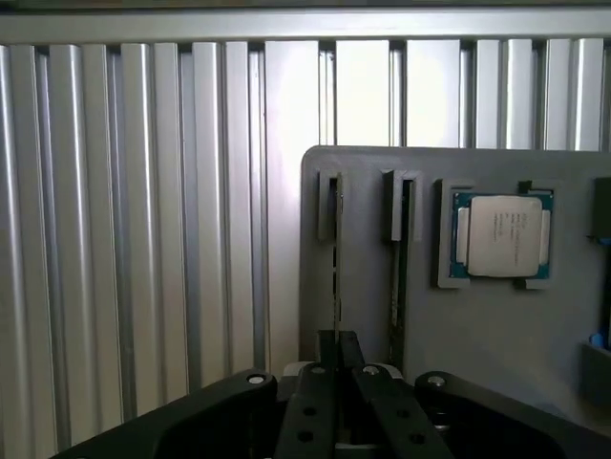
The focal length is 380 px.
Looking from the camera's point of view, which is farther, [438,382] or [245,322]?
[245,322]

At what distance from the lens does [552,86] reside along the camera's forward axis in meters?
0.211

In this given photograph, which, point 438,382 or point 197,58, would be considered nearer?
point 438,382

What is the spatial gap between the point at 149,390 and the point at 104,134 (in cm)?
15.0

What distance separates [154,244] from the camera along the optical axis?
0.215 metres

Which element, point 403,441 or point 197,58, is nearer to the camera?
point 403,441

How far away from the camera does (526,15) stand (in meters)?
0.209

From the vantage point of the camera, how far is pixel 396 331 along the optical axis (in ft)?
0.648

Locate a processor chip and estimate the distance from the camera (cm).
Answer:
(500, 235), 19.4 cm

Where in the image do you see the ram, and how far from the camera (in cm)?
[335, 254], 20.8 cm

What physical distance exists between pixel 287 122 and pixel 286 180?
0.032 metres

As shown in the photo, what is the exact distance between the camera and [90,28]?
0.681ft

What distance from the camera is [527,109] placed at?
21.2cm

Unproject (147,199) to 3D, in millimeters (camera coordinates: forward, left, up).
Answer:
(213, 89, 20)

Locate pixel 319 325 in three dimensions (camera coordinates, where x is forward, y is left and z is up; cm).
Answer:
(21.2, -0.8, -5.2)

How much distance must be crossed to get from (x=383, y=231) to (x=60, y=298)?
0.623ft

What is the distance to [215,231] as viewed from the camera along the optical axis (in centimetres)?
21.4

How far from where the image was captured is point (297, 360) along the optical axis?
0.216 metres
